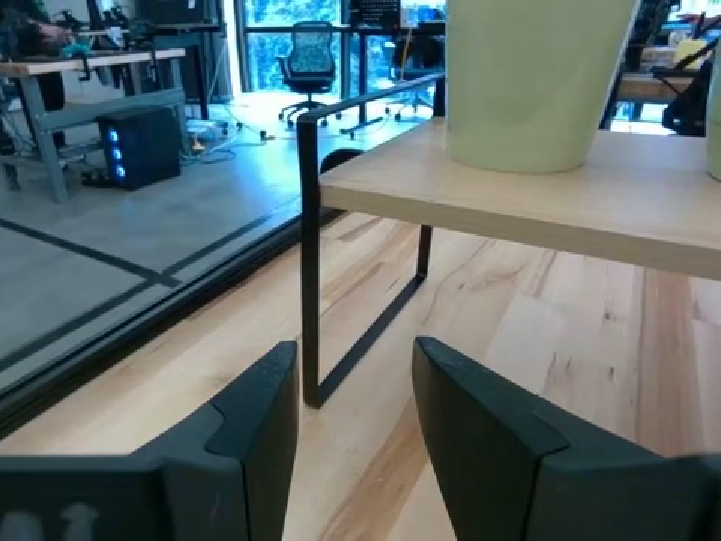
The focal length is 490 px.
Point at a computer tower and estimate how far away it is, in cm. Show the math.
Position in the image: (141, 129)
Edge pixels: (105, 155), (180, 138)
Span in pixels = √((180 − 105)² + (155 − 138)²) = 77 px
Real span ≈ 51.1 cm
Depth = focal length × real span / span in pixels = 490 × 51.1 / 77 = 325.2 cm
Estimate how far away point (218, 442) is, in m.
0.06
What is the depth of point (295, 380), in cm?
9.4
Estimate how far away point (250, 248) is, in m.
0.50
